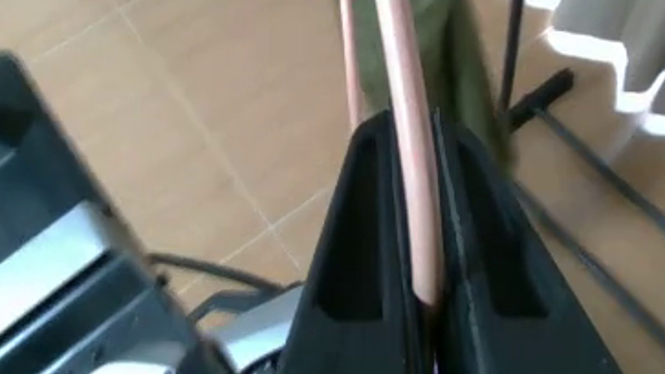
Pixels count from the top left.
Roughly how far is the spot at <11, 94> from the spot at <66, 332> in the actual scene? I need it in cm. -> Approximately 21.5 cm
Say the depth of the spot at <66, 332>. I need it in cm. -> Approximately 43.0 cm
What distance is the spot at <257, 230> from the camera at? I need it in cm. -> Approximately 121.3 cm
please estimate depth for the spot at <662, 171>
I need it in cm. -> Approximately 106.7 cm
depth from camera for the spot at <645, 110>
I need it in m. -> Approximately 1.118 m
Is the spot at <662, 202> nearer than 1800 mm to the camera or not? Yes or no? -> Yes
